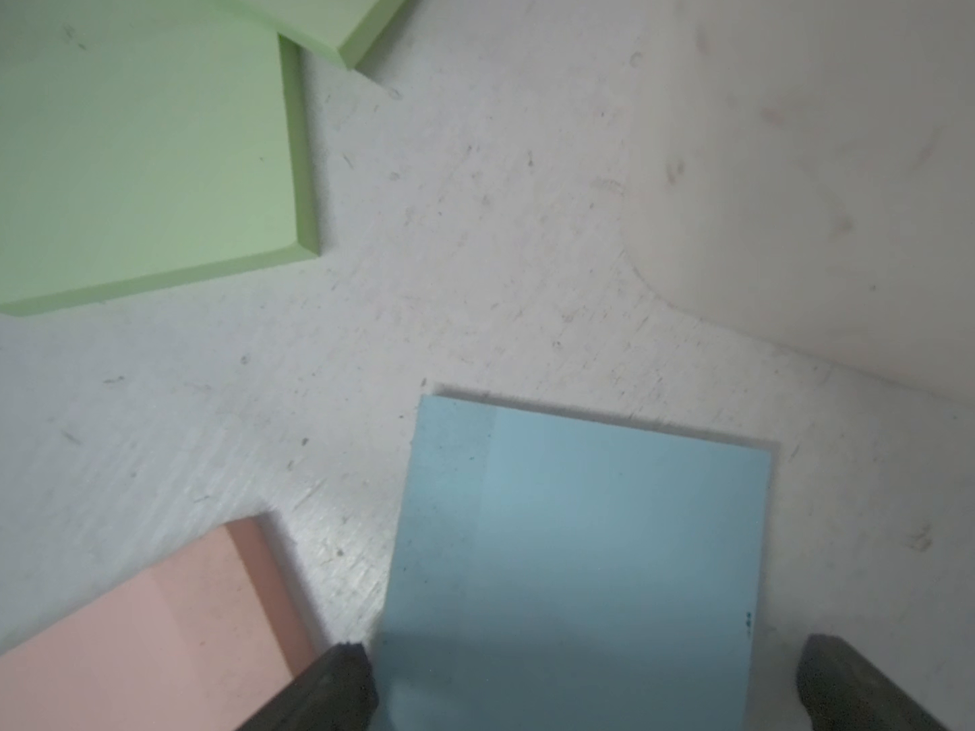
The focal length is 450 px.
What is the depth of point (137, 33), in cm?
11.5
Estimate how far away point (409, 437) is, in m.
0.103
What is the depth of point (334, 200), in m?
0.109
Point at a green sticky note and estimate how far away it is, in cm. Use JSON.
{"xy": [142, 171], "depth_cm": 11.1}
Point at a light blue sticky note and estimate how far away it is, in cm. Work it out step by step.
Location: (565, 640)
Endpoints: (388, 589), (750, 631)
Apparent span = sqrt((750 - 388)^2 + (631 - 589)^2) = 364 px
Real span ≈ 7.8 cm
Distance = focal length * real span / apparent span = 450 * 7.8 / 364 = 9.6 cm
